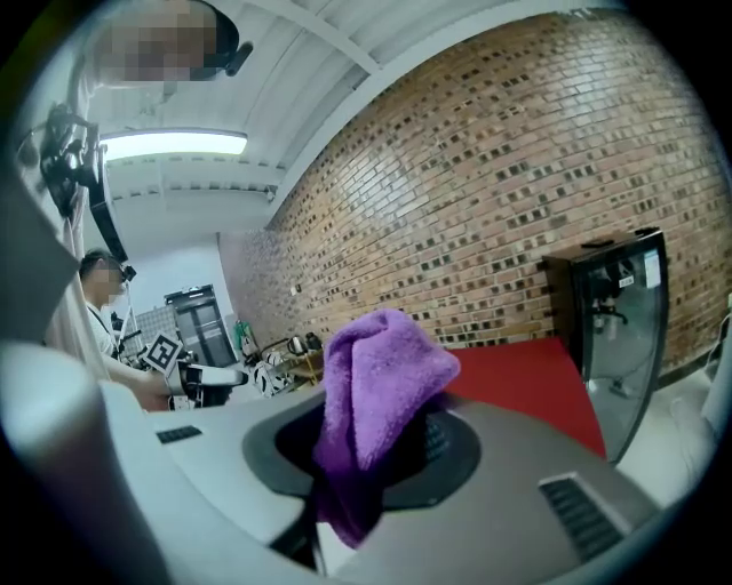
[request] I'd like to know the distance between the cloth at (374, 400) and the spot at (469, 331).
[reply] Around 1.064 m.
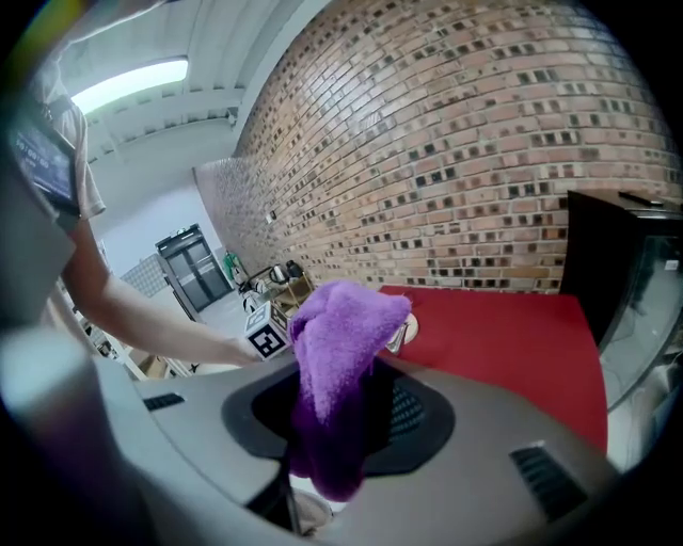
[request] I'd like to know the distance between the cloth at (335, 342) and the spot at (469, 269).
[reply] Around 0.878 m.
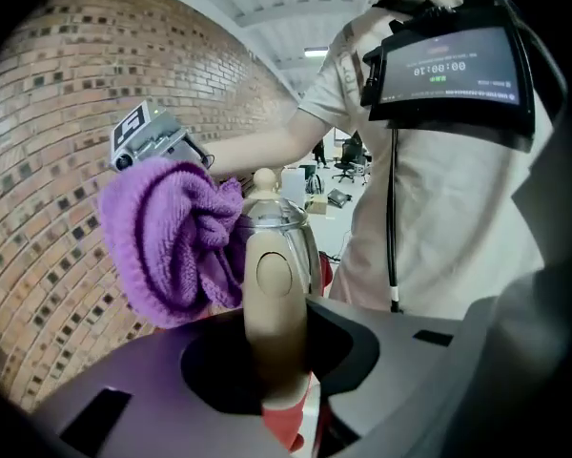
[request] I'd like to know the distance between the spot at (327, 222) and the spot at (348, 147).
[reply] Around 3.008 m.
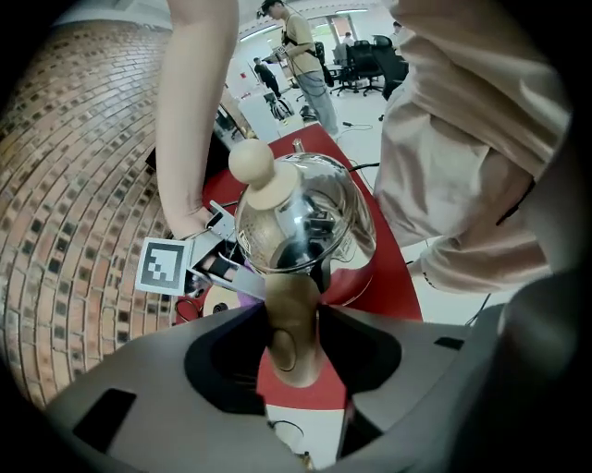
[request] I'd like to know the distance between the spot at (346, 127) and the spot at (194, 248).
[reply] Around 2.453 m.
